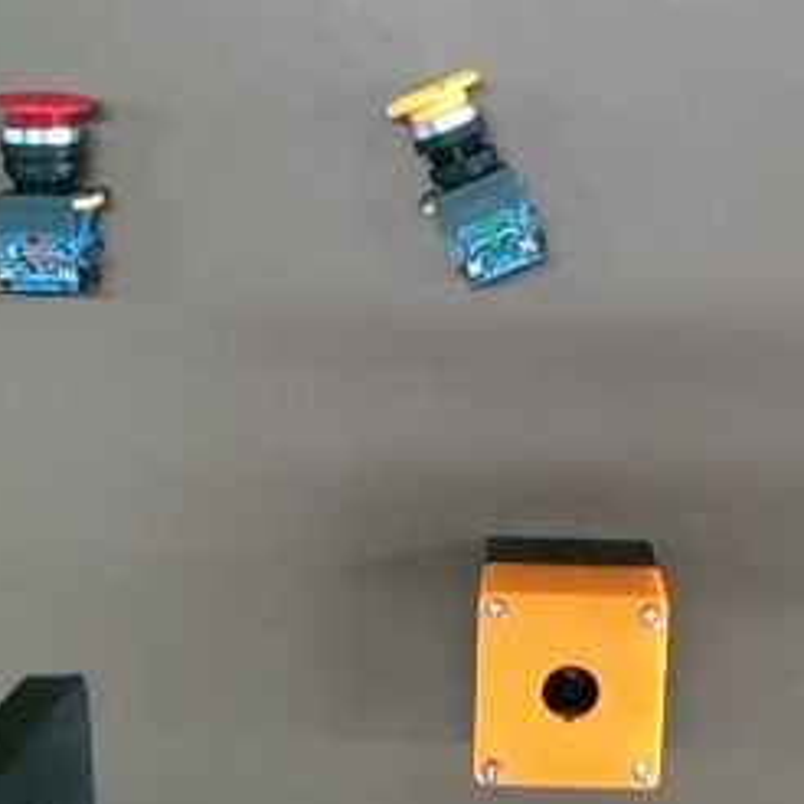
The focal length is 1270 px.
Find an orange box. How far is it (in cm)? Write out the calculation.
Location: (573, 619)
Endpoints: (568, 784), (575, 539)
Span in pixels = sqrt((575 - 568)**2 + (784 - 539)**2) = 245 px
Physical span ~ 9.6 cm
Distance = focal length * physical span / span in pixels = 1270 * 9.6 / 245 = 49.8 cm
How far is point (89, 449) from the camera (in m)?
0.528
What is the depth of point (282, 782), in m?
0.551
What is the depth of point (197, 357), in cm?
52.3
